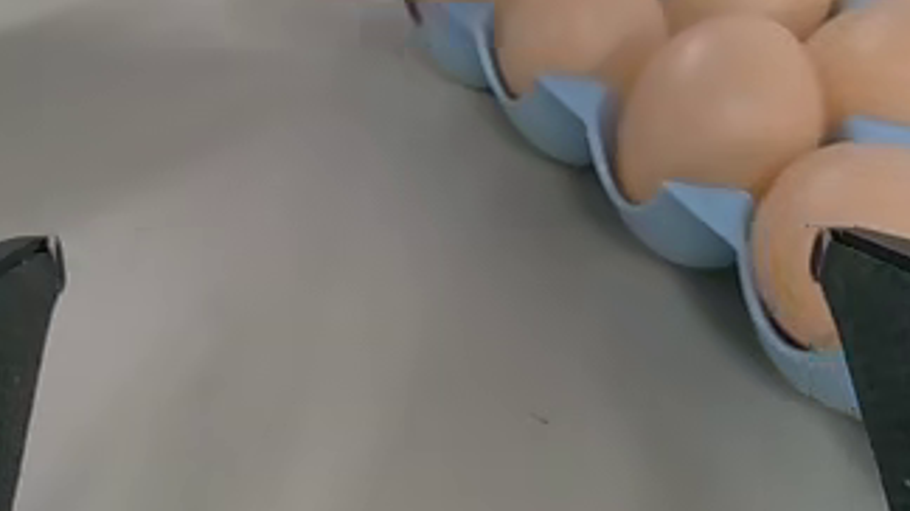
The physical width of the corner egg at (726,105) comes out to 4.0cm.
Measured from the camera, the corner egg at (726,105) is 22.1cm away.
